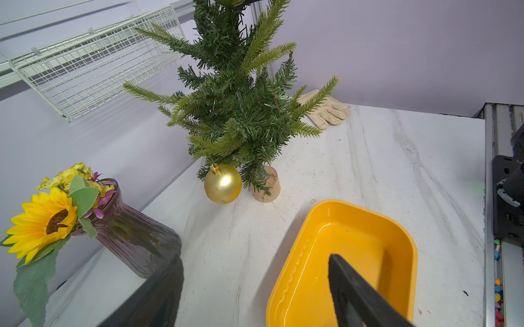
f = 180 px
Distance from the claw tips to the matte gold ornament at pixel <222, 182> is estimated at 7.0 inches.
From the end effector fingertips to the tree it is 7.5 inches.
To be level with the tray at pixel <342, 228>, the gripper must still advance 8.5 inches.
The TCP must translate sideways to align with the tray, by 6.9 inches right.
